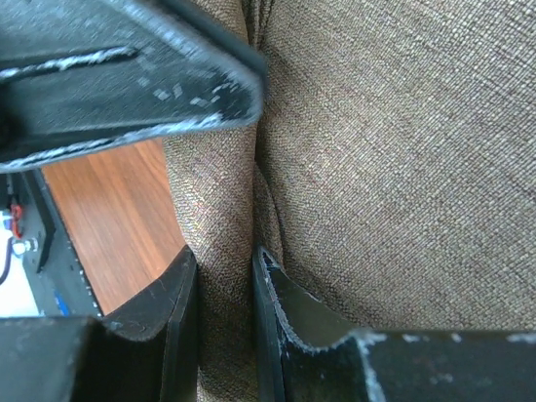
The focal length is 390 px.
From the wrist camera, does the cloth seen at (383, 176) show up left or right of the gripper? right
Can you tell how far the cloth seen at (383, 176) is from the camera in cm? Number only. 11.3
